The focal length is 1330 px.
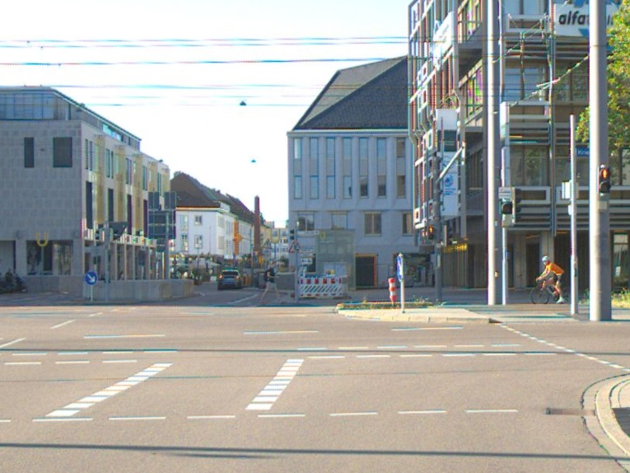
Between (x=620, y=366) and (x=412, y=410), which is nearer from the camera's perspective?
(x=412, y=410)

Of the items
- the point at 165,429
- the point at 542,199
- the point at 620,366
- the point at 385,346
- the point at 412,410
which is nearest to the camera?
the point at 165,429

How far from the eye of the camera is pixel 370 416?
1288cm

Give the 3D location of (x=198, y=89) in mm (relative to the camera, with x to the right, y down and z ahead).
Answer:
(-2900, -3521, 33989)

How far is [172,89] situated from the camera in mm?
34078

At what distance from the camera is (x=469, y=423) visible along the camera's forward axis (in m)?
12.2

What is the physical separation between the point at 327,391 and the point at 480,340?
879 centimetres

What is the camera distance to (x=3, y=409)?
44.5 feet

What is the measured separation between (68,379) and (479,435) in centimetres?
761

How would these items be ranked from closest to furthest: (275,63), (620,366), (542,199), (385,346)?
(620,366) < (385,346) < (275,63) < (542,199)

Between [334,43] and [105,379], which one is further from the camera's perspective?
[334,43]

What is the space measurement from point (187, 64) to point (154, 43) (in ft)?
9.68

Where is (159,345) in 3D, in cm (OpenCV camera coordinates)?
(-270, 182, 2356)

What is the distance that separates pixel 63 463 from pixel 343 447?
226 cm

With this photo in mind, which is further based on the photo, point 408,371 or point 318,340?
point 318,340

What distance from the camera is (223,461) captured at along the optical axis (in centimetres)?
995

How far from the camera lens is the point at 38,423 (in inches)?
491

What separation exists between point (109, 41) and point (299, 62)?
5.72 meters

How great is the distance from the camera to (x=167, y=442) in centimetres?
1111

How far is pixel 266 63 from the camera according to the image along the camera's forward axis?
37.2 m

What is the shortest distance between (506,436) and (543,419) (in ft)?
4.09

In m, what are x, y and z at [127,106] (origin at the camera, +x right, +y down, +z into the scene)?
(-5.14, -3.40, 37.38)

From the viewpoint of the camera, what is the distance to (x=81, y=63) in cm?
3714
